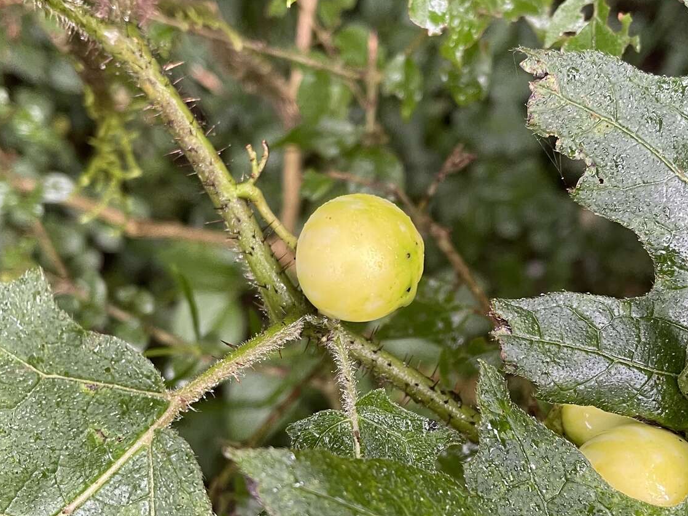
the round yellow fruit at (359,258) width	2.9 centimeters
